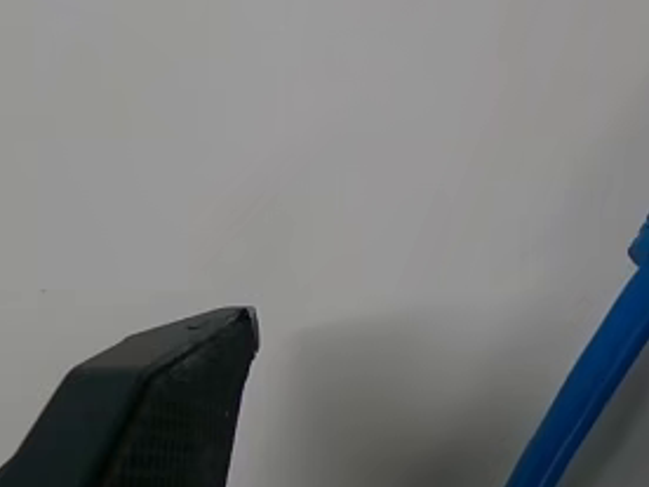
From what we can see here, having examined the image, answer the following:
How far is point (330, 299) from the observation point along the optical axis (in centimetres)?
12.6

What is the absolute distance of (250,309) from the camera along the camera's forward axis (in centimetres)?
9.9

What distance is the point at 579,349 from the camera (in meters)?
0.112

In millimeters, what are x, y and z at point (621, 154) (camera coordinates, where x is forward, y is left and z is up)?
(123, -40, 12)

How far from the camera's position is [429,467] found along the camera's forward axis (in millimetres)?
111

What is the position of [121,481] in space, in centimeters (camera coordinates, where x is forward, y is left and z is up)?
(6.8, 1.4, -1.7)

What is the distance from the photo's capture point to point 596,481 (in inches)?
4.10

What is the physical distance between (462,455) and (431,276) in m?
0.025

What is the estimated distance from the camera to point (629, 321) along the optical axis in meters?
0.104

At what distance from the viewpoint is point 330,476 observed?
0.114 meters

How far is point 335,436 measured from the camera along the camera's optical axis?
116mm

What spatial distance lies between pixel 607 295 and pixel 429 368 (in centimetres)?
2.4

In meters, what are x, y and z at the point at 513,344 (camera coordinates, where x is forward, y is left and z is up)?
(0.115, -0.024, -0.013)

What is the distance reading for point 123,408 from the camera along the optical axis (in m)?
0.072
